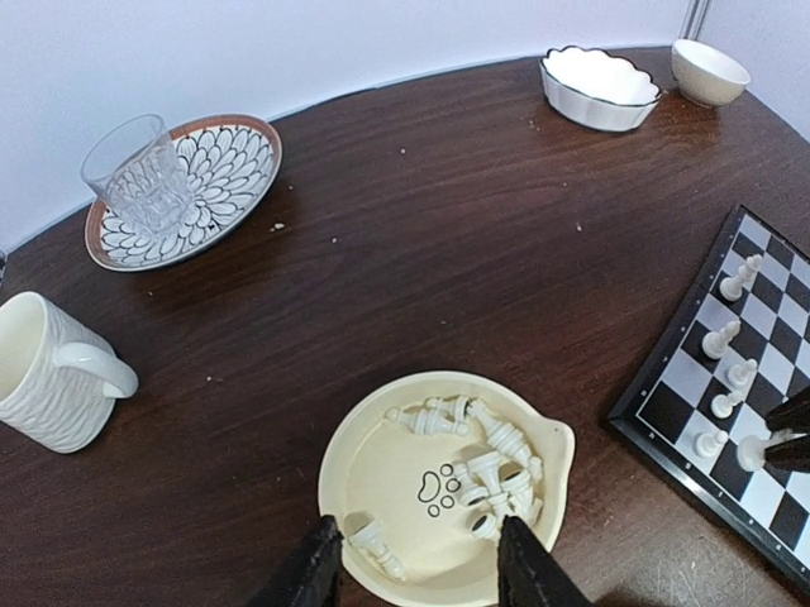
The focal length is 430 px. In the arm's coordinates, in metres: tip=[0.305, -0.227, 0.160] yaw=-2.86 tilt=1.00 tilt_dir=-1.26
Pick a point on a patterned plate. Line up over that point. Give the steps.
Patterned plate: at (229, 154)
Spot straight below the gripper: (430, 550)
Offset right in the image ≈ -0.200 m
Offset up in the image ≈ 0.340 m
Image right, in the arm's axes = (cos(yaw), sin(yaw)) = (cos(-2.86), sin(-2.86)) = (-0.961, -0.278)
Image up, in the arm's axes = (-sin(yaw), cos(yaw)) = (0.278, -0.961)
Move = offset right · image right + offset up · image up = -0.200 · (-0.961, -0.278) + 0.340 · (0.278, -0.961) = (0.287, -0.271) m
Target = tip + move = (0.305, -0.227) + (0.287, -0.271) = (0.592, -0.498) m
Length of the move = √(0.287² + (-0.271)²) = 0.395 m
Already lined up (within 0.02 m)? 0.395 ≥ 0.02, so no
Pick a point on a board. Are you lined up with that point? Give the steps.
Board: at (662, 411)
Spot straight below the gripper: (430, 550)
Offset right in the image ≈ 0.147 m
Offset up in the image ≈ 0.071 m
Image right, in the arm's axes = (cos(yaw), sin(yaw)) = (cos(-2.86), sin(-2.86)) = (-0.961, -0.278)
Image up, in the arm's axes = (-sin(yaw), cos(yaw)) = (0.278, -0.961)
Move = offset right · image right + offset up · image up = 0.147 · (-0.961, -0.278) + 0.071 · (0.278, -0.961) = (-0.122, -0.109) m
Target = tip + move = (0.305, -0.227) + (-0.122, -0.109) = (0.183, -0.336) m
Length of the move = √((-0.122)² + (-0.109)²) = 0.164 m
Lined up (within 0.02 m)? 0.164 ≥ 0.02, so no
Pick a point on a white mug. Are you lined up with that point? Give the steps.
White mug: at (63, 378)
Spot straight below the gripper: (430, 550)
Offset right in the image ≈ -0.238 m
Offset up in the image ≈ 0.073 m
Image right, in the arm's axes = (cos(yaw), sin(yaw)) = (cos(-2.86), sin(-2.86)) = (-0.961, -0.278)
Image up, in the arm's axes = (-sin(yaw), cos(yaw)) = (0.278, -0.961)
Move = offset right · image right + offset up · image up = -0.238 · (-0.961, -0.278) + 0.073 · (0.278, -0.961) = (0.249, -0.004) m
Target = tip + move = (0.305, -0.227) + (0.249, -0.004) = (0.554, -0.231) m
Length of the move = √(0.249² + (-0.004)²) = 0.249 m
Lined up (within 0.02 m)? 0.249 ≥ 0.02, so no
